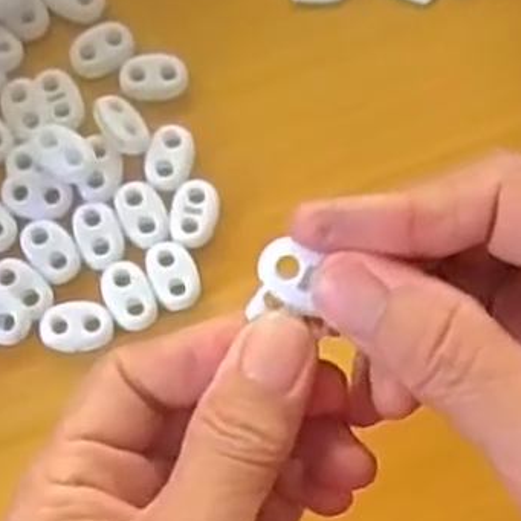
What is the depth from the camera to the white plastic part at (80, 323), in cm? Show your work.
Edge pixels: (38, 327), (114, 327)
Physical span across the view ≈ 2.4 cm
Span in the image = 114 - 38 = 76 px
Focal length ≈ 1060 px
Depth = focal length * physical span / span in the image = 1060 * 2.4 / 76 = 33.5 cm
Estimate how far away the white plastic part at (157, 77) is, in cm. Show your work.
Edge pixels: (118, 77), (188, 77)
Physical span across the view ≈ 2.3 cm
Span in the image = 188 - 118 = 70 px
Depth = focal length * physical span / span in the image = 1060 * 2.3 / 70 = 34.8 cm
